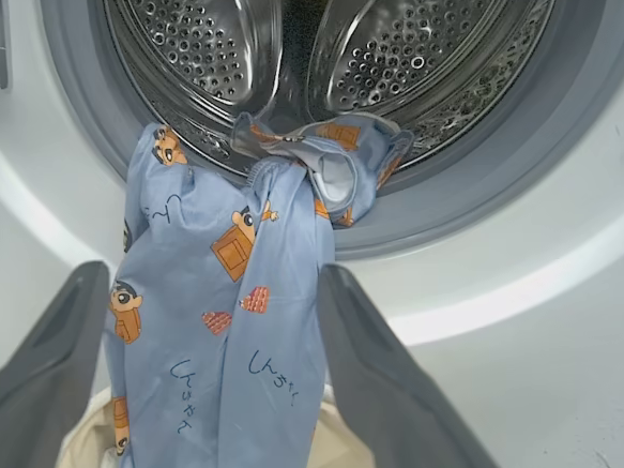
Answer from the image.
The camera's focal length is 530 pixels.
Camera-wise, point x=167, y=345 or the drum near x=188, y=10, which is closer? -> point x=167, y=345
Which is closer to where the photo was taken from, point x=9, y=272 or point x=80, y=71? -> point x=80, y=71
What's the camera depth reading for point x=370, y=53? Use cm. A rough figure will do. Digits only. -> 68
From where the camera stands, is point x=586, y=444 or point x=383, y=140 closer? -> point x=383, y=140
